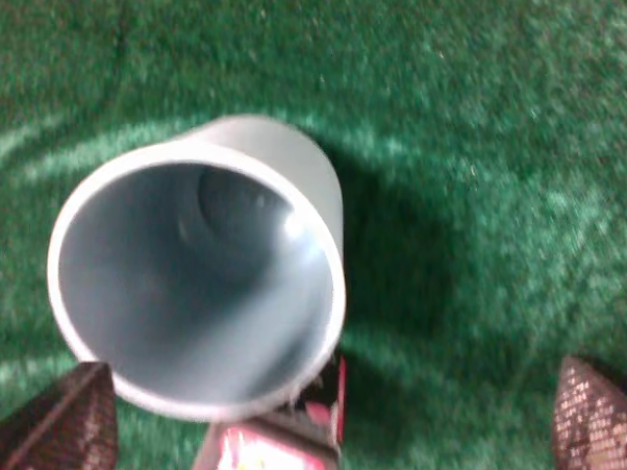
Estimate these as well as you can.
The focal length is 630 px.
Could you estimate how far point column 429, row 164 is from the camera? I need it in m. Leave out the unit.

0.245

Tell me how far into the scene the cup near column 202, row 267 sits, measured from the camera. I need it in m. Leave out the unit.

0.244

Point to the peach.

can't see any peach

Work out how far point column 75, row 302 is from the camera's viewpoint. I need it in m. Leave out the unit.

0.161

